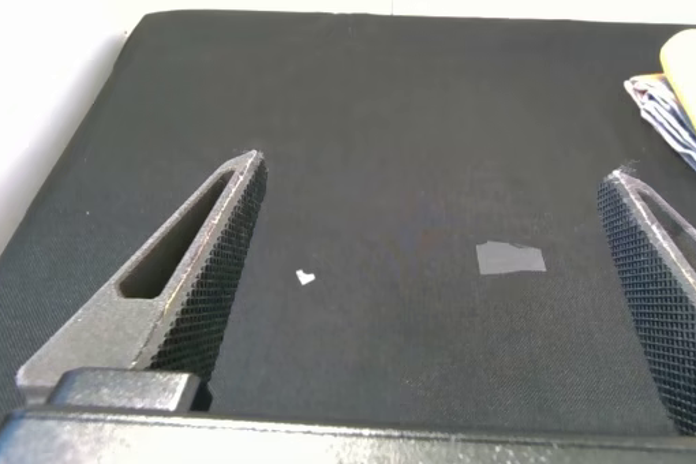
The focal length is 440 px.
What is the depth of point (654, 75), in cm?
56.6
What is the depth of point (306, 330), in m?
0.34
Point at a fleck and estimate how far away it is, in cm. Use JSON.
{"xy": [306, 279], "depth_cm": 37.7}
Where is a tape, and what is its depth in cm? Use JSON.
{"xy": [511, 257], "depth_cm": 40.0}
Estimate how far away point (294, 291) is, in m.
0.37
